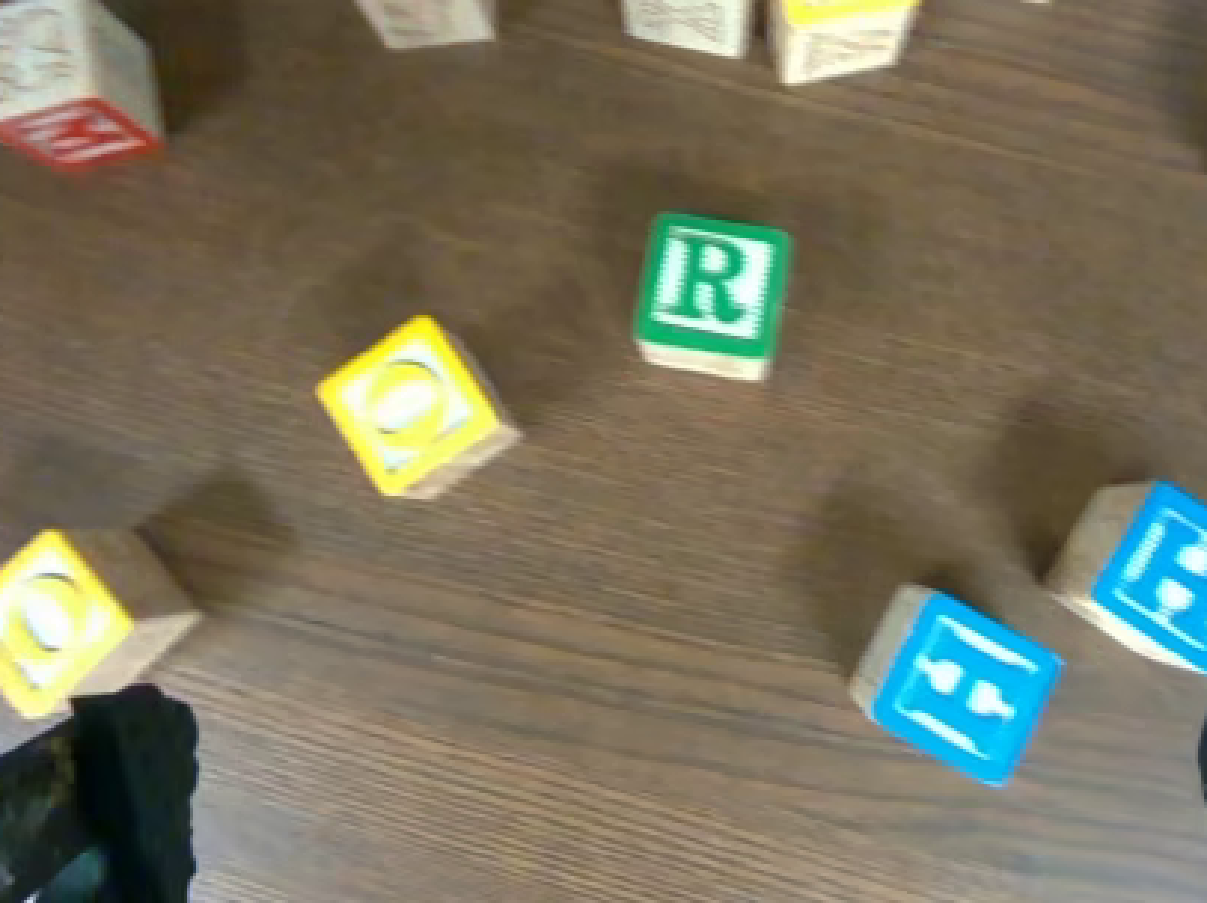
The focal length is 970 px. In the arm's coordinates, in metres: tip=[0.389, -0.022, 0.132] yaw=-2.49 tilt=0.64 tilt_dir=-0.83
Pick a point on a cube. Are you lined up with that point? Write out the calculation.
Cube: pixel (63, 99)
Where the gripper would land if lowered straight down: (699, 637)
Offset right in the image ≈ -0.153 m
Offset up in the image ≈ 0.126 m
Image right, in the arm's axes = (cos(yaw), sin(yaw)) = (cos(-2.49), sin(-2.49)) = (-0.795, -0.606)
Image up, in the arm's axes = (-sin(yaw), cos(yaw)) = (0.606, -0.795)
Move = offset right × image right + offset up × image up = -0.153 × (-0.795, -0.606) + 0.126 × (0.606, -0.795) = (0.198, -0.007) m
New position = tip + move = (0.389, -0.022) + (0.198, -0.007) = (0.587, -0.029) m
Length of the move = √(0.198² + (-0.007)²) = 0.198 m
Lined up (within 0.02 m)? 0.198 ≥ 0.02, so no
